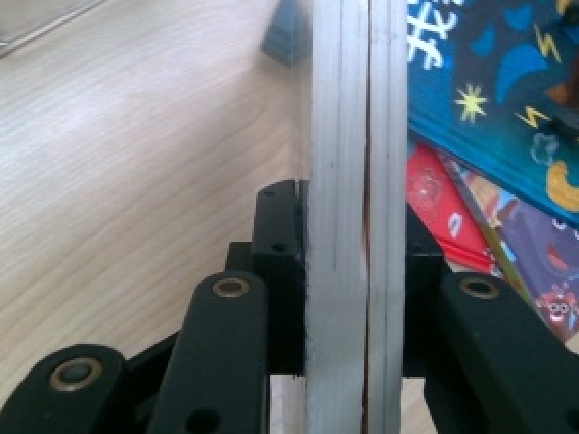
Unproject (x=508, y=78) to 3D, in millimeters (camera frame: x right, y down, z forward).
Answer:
(107, -67, 216)

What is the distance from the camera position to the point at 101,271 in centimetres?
20.2

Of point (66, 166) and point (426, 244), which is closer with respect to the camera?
point (426, 244)

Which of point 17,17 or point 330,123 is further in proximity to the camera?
point 17,17

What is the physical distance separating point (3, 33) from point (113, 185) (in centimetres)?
7.9

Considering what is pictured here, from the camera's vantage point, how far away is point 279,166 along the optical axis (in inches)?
8.66

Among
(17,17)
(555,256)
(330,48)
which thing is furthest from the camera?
(555,256)

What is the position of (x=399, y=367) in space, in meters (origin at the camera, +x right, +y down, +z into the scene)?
(0.018, 0.025, 0.074)

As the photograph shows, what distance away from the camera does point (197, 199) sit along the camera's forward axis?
211 millimetres

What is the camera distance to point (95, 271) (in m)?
0.20

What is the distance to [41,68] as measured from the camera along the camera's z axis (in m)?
0.19

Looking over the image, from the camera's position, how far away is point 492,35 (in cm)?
21.3

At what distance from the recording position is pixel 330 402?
7.3 centimetres

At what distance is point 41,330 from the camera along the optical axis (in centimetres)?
19.7

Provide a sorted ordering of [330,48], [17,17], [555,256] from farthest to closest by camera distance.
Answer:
[555,256] → [17,17] → [330,48]

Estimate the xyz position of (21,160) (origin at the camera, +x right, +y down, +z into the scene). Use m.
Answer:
(-0.118, -0.025, 0.192)

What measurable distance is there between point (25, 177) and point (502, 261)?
236mm

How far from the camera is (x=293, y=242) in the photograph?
0.09 m

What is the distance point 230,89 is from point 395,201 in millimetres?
159

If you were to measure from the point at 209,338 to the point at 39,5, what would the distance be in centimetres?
19.3

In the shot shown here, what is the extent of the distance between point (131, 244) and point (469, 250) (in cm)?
17.1

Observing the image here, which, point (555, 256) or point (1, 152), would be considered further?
point (555, 256)

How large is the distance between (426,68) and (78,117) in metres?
0.16
